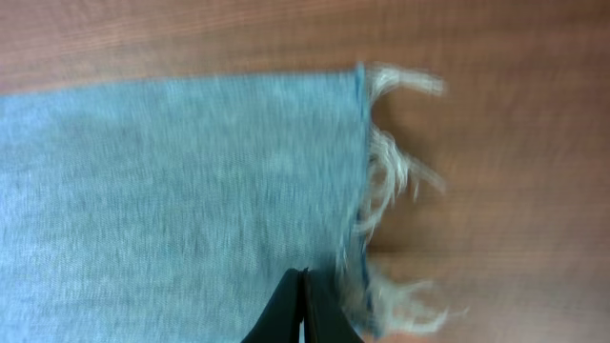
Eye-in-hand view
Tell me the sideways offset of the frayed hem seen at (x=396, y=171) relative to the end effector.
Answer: Right by 1.4 inches.
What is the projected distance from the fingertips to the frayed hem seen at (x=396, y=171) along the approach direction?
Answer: 1.5 inches.
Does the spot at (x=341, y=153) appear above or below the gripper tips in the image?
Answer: Above.
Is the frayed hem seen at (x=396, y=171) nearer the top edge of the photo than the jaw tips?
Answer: Yes.
